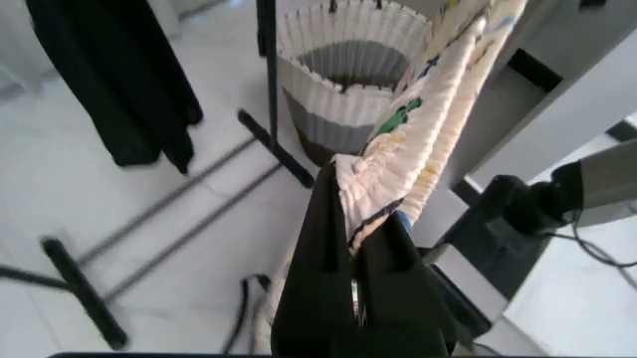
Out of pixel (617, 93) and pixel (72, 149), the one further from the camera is pixel (72, 149).
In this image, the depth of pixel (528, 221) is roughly 22.6 inches.
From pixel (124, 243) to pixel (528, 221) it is 41.0 inches.
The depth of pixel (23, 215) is 38.5 inches.
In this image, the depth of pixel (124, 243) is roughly 38.3 inches.
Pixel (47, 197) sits 39.7 inches from the camera.
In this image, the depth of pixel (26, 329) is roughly 33.4 inches.
